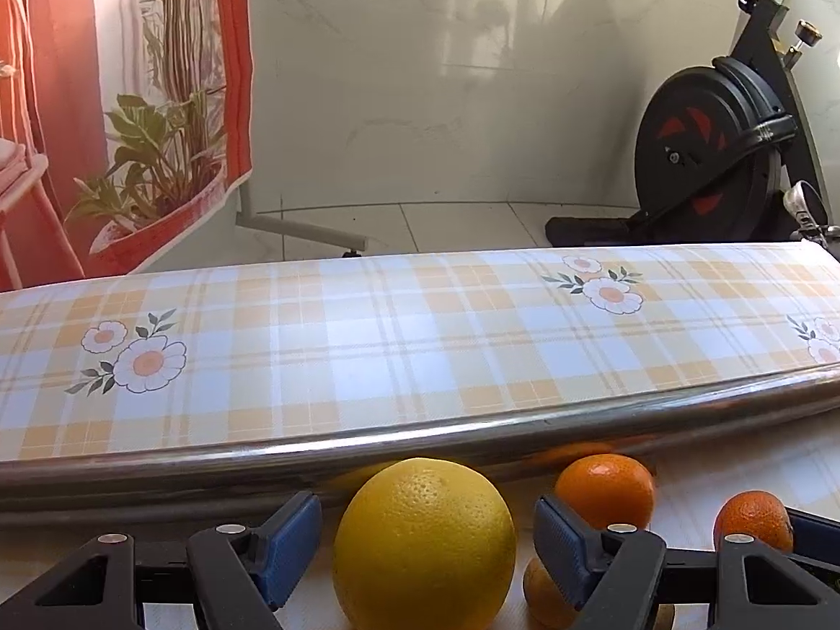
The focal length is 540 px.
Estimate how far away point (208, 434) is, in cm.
21.8
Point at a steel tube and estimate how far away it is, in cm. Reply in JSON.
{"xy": [437, 429], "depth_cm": 19.5}
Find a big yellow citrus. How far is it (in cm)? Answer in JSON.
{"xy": [425, 557], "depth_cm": 14.0}
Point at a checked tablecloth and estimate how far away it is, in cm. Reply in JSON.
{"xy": [364, 335], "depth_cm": 27.1}
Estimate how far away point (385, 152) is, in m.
1.209
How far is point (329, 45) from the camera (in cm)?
98.4
